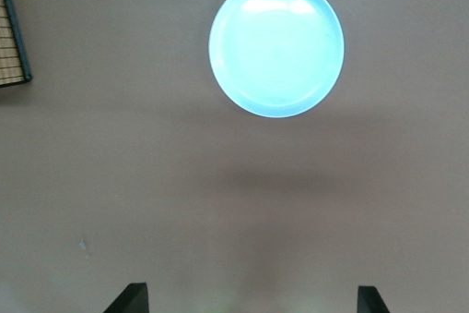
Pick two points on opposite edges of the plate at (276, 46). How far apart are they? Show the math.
True size ≈ 18.9 cm
Edge pixels: (208, 48), (344, 48)
Apparent size = 344 − 208 = 136 px
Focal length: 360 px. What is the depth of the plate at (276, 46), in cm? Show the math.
Depth = focal length × true size ÷ apparent size = 360 × 18.9 ÷ 136 = 50.0 cm
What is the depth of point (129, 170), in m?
0.566
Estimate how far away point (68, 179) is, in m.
0.569
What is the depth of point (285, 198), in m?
0.585
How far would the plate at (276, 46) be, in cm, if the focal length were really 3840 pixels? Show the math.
Depth = focal length × true size ÷ apparent size = 3840 × 18.9 ÷ 136 = 533.6 cm
